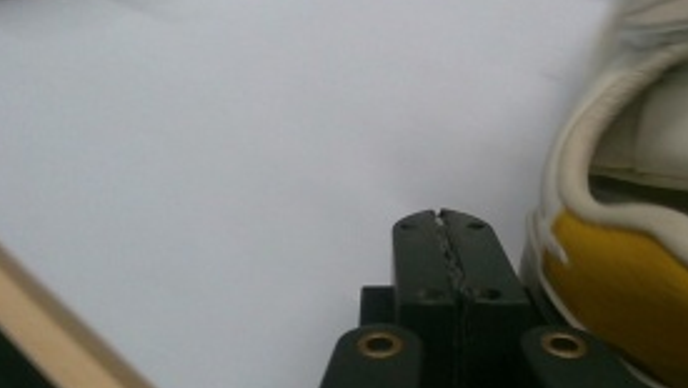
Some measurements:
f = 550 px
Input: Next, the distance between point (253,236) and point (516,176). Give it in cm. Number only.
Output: 7.7
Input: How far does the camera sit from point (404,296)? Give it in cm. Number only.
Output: 7.7
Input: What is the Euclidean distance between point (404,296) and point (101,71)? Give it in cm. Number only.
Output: 18.5
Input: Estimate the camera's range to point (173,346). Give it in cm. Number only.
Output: 14.3
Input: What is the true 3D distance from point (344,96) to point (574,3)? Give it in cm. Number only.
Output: 8.9
